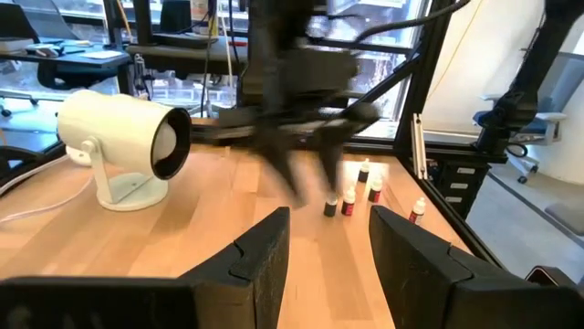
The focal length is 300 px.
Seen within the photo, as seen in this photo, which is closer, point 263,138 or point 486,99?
point 263,138

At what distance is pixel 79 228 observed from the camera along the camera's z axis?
408 mm

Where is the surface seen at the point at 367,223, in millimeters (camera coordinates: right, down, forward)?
(120, 92, 490)

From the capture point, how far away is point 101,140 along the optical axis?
0.395 m

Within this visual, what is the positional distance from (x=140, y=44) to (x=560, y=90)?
3.233 m

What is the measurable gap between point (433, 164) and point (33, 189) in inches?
32.67

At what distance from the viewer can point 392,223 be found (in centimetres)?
8.8

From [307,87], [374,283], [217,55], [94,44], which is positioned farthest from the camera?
[94,44]

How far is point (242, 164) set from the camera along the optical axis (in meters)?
0.629

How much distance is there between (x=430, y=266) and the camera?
2.54 inches

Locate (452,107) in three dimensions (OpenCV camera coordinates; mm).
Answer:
(1755, -673, 3272)

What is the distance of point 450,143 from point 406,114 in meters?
0.186

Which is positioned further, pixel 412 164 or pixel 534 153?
pixel 534 153

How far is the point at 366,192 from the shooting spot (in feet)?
1.891

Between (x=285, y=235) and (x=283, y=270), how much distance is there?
0.012 m

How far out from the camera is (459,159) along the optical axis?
74.6cm

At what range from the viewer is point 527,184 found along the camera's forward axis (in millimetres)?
2684

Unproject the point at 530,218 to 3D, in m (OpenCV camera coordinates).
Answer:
(1.757, 0.380, 2.175)

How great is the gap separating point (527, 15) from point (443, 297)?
3.832m

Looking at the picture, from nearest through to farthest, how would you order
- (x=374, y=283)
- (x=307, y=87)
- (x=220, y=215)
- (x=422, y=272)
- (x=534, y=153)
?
(x=422, y=272) → (x=307, y=87) → (x=374, y=283) → (x=220, y=215) → (x=534, y=153)

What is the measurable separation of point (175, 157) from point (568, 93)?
129.77 inches

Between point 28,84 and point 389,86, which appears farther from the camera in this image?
point 28,84

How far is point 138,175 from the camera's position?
517 mm
